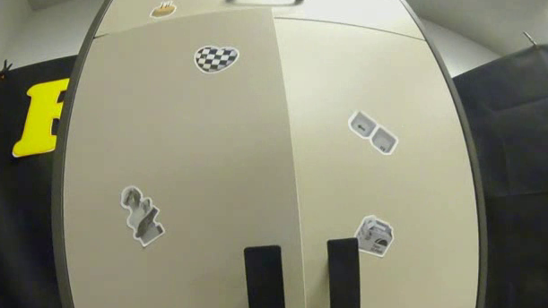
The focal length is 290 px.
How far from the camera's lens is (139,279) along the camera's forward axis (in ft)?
0.717

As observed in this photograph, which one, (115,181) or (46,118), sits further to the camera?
(46,118)

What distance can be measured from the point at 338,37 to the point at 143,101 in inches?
10.44

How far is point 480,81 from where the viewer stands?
92.2 centimetres

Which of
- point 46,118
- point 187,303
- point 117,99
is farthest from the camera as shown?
point 46,118

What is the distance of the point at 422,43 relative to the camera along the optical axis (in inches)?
15.51

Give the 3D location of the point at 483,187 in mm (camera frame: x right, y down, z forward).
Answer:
(705, 75, 776)

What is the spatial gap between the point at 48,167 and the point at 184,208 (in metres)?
0.701

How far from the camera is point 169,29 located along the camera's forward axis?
0.332m

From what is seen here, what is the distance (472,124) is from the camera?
0.871 m

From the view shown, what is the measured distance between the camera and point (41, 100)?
713mm

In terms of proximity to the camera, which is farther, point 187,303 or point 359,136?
point 359,136

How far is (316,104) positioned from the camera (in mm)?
313

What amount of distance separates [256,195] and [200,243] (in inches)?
2.83

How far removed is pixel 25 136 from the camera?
65.4cm

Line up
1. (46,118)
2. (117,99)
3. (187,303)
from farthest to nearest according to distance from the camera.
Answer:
1. (46,118)
2. (117,99)
3. (187,303)

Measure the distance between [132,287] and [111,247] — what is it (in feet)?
0.159

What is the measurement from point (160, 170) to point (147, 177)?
1.5cm

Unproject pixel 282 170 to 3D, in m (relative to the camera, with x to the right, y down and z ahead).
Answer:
(0.008, 0.018, 0.272)

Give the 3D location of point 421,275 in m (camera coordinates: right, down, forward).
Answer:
(0.167, 0.141, 0.261)

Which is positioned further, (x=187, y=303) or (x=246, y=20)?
(x=246, y=20)

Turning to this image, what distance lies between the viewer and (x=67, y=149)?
0.261m

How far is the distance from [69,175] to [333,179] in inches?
10.95
